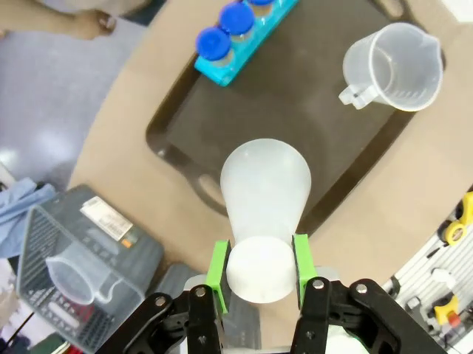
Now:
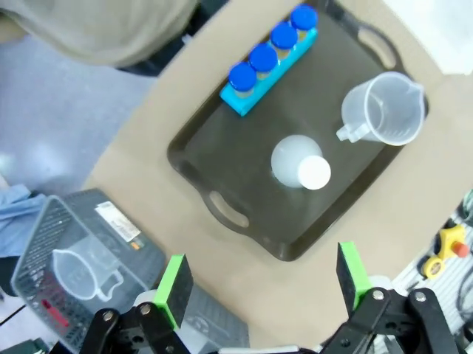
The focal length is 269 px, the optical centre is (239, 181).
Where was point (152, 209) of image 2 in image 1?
[141, 199]
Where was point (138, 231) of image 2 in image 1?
[130, 225]
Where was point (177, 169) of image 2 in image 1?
[158, 154]
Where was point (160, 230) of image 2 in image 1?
[153, 221]
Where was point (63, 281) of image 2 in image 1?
[62, 288]
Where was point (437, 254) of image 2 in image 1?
[459, 219]
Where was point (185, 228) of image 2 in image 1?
[179, 216]
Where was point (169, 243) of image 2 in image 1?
[165, 234]
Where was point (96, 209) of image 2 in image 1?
[82, 209]
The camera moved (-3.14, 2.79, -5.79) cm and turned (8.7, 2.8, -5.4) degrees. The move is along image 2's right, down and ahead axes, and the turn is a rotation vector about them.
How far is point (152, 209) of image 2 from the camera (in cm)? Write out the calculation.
In image 1: (141, 199)
Lens distortion: small
With the camera's turn undone = (141, 199) rotated by (-8.7, -2.8, 5.4) degrees = (120, 231)
Parallax in x = 120 − 152 = -32 px
Pixels from centre = 120 − 239 = -119 px
Depth = (focal length × move right − pixels from centre × move ahead) ÷ parallax = (269 × (-3.14) − (-119) × (-5.79)) ÷ (-32) = (-844.66 − 689.01) ÷ (-32) = -1533.67 ÷ (-32) = 47.9 cm
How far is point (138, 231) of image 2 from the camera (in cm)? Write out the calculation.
In image 1: (130, 225)
Lens distortion: too large to triangulate
Estimated depth ≈ 46.5 cm
